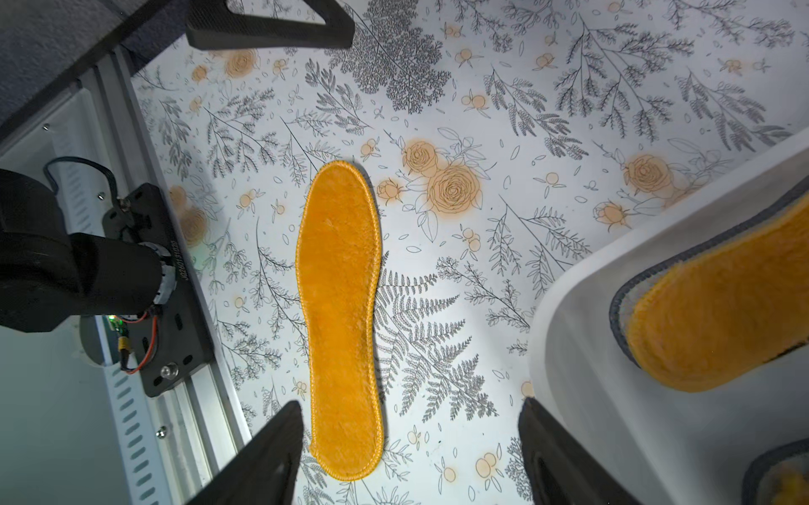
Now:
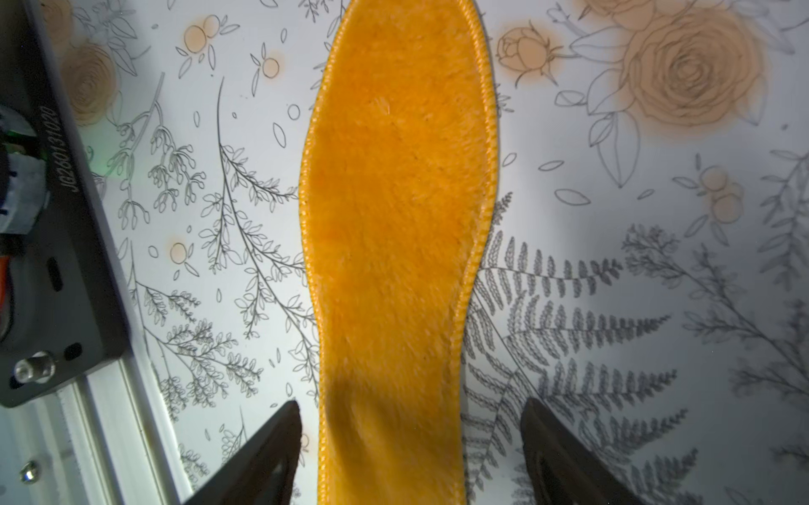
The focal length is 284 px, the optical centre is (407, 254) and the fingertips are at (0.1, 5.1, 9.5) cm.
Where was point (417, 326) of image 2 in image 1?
[348, 315]
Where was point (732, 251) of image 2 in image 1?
[479, 263]
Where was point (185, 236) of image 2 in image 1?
[242, 293]
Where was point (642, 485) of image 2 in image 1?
[457, 376]
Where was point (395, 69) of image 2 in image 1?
[333, 206]
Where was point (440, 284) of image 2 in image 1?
[357, 295]
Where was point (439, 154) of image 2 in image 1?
[354, 239]
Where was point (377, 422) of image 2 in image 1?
[335, 365]
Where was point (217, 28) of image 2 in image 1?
[255, 194]
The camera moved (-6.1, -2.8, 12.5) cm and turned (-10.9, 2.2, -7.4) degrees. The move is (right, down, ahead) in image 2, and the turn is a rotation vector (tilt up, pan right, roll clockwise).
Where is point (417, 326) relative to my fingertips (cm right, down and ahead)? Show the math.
Same point in image 1: (348, 315)
Lens distortion: small
Without the rotation = (348, 315) rotated by (10.9, -2.2, 7.4) degrees = (334, 252)
Shift in x = 334 - 417 = -83 px
Pixels from centre = 334 - 407 = -73 px
Depth = (focal length * move right - pixels from centre * move ahead) / shift = (284 * (-6.1) - (-73) * 12.5) / (-83) = (-1732.4 - (-912.5)) / (-83) = -819.9 / (-83) = 9.9 cm
Right of the camera ~ 0.3 cm
Down from the camera ~ 2.3 cm
From the fingertips = (right, down, depth) - fingertips = (0.3, 2.3, 9.9) - (0.1, 5.1, 9.5) = (0.2, -2.8, 0.4) cm
Between the fingers? no
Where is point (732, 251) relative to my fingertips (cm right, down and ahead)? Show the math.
Same point in image 1: (479, 263)
Lens distortion: small
Without the rotation = (479, 263) rotated by (10.9, -2.2, 7.4) degrees = (470, 217)
Shift in x = 470 - 732 = -262 px
Pixels from centre = 470 - 407 = 63 px
Depth = (focal length * move right - pixels from centre * move ahead) / shift = (284 * (-6.1) - 63 * 12.5) / (-262) = (-1732.4 - 787.5) / (-262) = -2519.9 / (-262) = 9.6 cm
Right of the camera = (x - centre x) * depth / focal length = (732 - 407) * 9.6 / 284 = 11.0 cm
Down from the camera = (y - centre y) * depth / focal length = (251 - 254) * 9.6 / 284 = -0.1 cm
From the fingertips = (right, down, depth) - fingertips = (11.0, -0.1, 9.6) - (0.1, 5.1, 9.5) = (10.9, -5.2, 0.1) cm
Between the fingers? no
